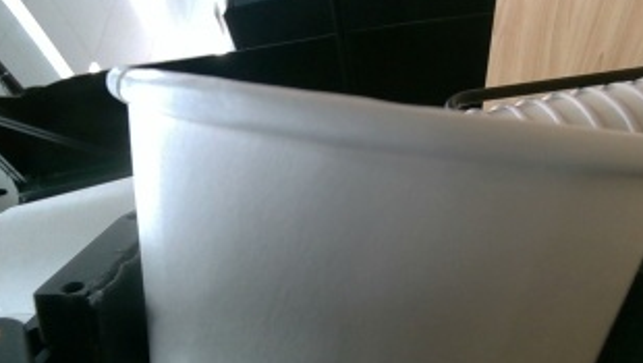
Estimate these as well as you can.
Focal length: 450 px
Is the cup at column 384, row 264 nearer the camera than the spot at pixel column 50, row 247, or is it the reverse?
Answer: The cup at column 384, row 264.
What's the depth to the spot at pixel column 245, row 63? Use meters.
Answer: 1.427 meters.
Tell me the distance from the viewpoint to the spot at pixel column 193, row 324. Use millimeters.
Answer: 63 millimeters.
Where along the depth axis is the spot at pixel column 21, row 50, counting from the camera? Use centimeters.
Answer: 251.2 centimeters.
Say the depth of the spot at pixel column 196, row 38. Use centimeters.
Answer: 433.2 centimeters.
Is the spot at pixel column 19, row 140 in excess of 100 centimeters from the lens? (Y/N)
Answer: Y.
